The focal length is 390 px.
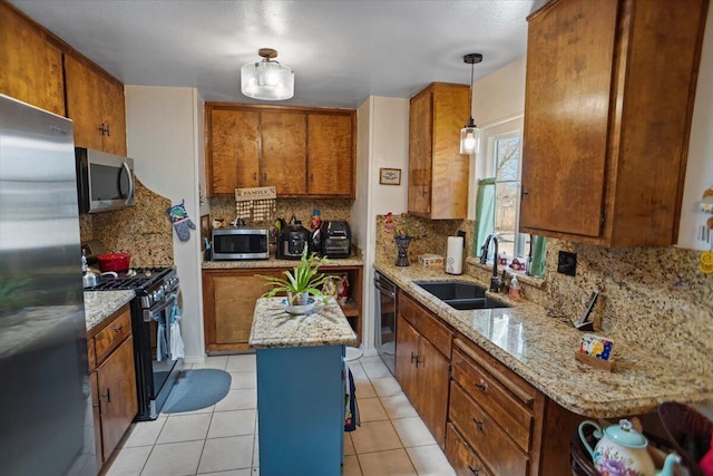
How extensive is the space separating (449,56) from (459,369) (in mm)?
1826

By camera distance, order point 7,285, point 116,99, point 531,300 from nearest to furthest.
point 7,285 → point 531,300 → point 116,99

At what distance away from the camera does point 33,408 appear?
1.11 metres

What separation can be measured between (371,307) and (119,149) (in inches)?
96.1

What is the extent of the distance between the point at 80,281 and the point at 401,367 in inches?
85.4

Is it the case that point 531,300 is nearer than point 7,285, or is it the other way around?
point 7,285

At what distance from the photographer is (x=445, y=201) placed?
3.10 metres

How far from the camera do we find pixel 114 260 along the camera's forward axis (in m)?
2.93

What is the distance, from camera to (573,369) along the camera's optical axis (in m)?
1.44

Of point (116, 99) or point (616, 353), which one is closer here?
point (616, 353)

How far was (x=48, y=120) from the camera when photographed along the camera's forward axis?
118cm

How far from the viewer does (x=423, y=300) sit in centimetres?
238

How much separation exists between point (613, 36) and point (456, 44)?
36.8 inches

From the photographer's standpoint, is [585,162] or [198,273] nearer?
[585,162]

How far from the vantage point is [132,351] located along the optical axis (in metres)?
2.46

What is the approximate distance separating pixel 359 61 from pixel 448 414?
2.17 meters

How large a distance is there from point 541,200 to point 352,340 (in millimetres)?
1088

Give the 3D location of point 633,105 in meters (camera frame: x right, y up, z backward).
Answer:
(1.01, 0.48, -1.43)

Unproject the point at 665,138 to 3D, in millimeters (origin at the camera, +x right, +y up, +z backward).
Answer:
(1162, 373, -1480)

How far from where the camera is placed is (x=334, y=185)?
389cm

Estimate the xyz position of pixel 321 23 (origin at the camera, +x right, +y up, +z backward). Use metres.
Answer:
(-0.18, 1.07, -1.98)

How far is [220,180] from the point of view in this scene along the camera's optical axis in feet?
12.1

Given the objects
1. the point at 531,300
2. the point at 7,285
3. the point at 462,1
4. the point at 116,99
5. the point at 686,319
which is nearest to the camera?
the point at 7,285
